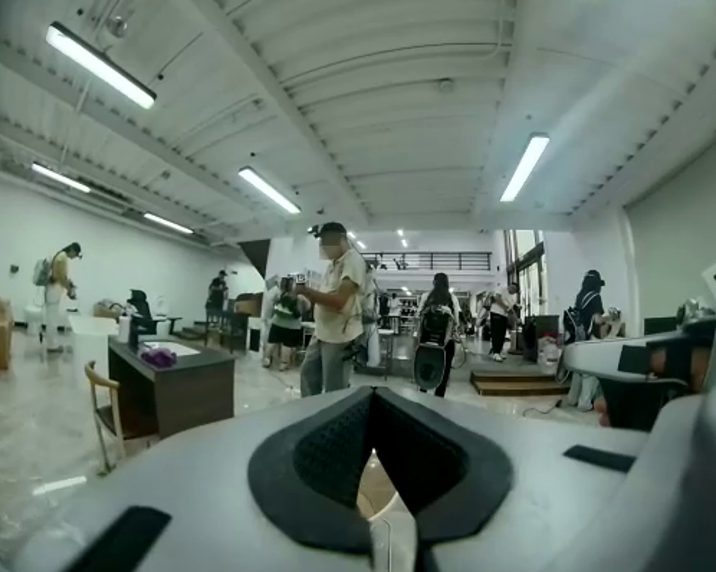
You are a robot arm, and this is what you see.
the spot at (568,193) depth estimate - 225 centimeters.
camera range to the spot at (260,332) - 377 centimeters.
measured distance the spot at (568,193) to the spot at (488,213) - 140 centimeters.
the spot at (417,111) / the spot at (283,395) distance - 332 centimeters.
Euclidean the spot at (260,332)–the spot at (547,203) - 545 centimeters.
